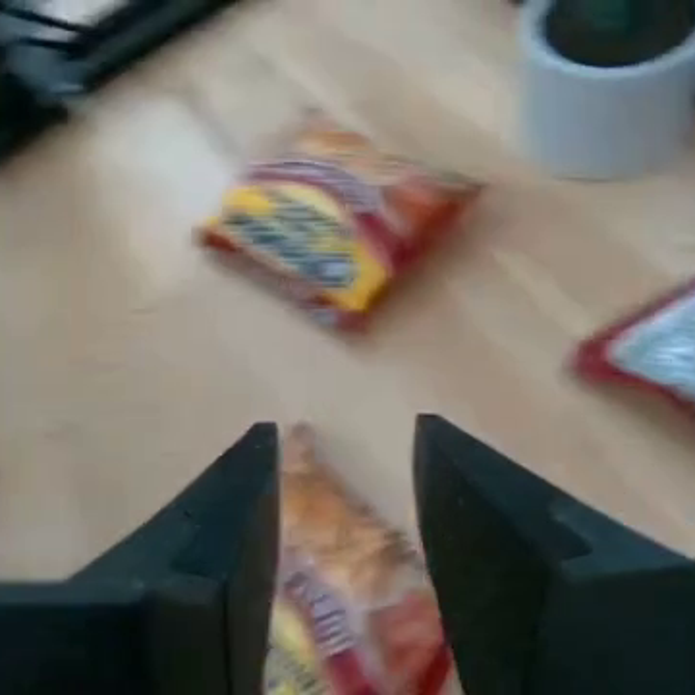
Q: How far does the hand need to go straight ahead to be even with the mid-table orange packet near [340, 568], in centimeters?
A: I'd say 12.2cm.
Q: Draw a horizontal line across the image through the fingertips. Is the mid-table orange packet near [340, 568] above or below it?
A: The mid-table orange packet near [340, 568] appears below the fingertips in the image.
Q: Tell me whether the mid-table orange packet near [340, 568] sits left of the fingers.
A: No
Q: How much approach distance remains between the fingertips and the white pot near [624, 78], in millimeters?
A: It's 235mm.
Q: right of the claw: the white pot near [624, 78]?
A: Yes
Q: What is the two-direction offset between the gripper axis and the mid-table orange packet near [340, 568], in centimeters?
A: The gripper should go 1.5cm right and 12.8cm down.
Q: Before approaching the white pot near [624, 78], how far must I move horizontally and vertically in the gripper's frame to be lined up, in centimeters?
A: It's 15.8cm right and 7.1cm up in the gripper's frame.
